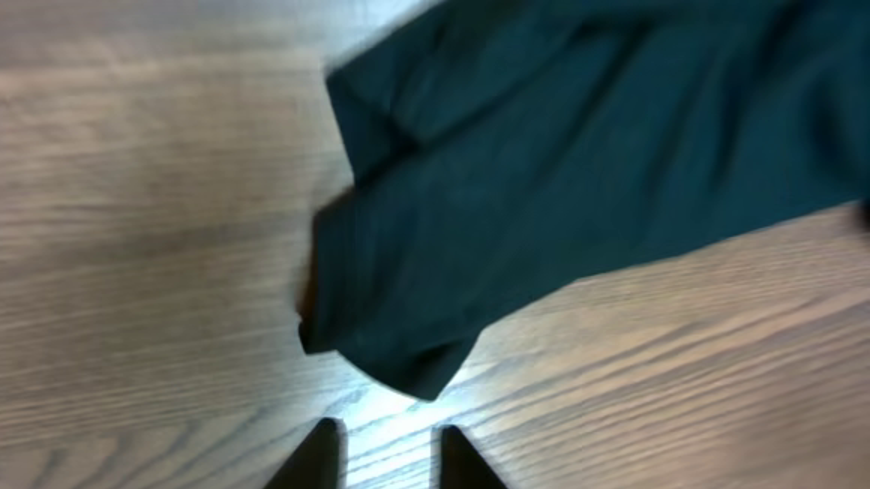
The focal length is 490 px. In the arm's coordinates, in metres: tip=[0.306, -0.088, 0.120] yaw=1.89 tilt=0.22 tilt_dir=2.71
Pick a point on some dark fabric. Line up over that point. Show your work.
Dark fabric: pixel (585, 135)
Spot straight below the gripper: (349, 273)
Error right in the picture ≈ 0.097 m
Error up in the picture ≈ 0.057 m
Picture right, in the arm's axes = (cos(yaw), sin(yaw)) = (cos(1.89), sin(1.89)) = (-0.314, 0.949)
Picture up, in the arm's axes = (-sin(yaw), cos(yaw)) = (-0.949, -0.314)
Move = error right × picture right + error up × picture up = 0.097 × (-0.314, 0.949) + 0.057 × (-0.949, -0.314) = (-0.085, 0.074) m
Target = tip + move = (0.306, -0.088) + (-0.085, 0.074) = (0.221, -0.014) m
Distance to move = √((-0.085)² + 0.074²) = 0.113 m
Lined up to begin with (within 0.02 m)? 0.113 ≥ 0.02, so no
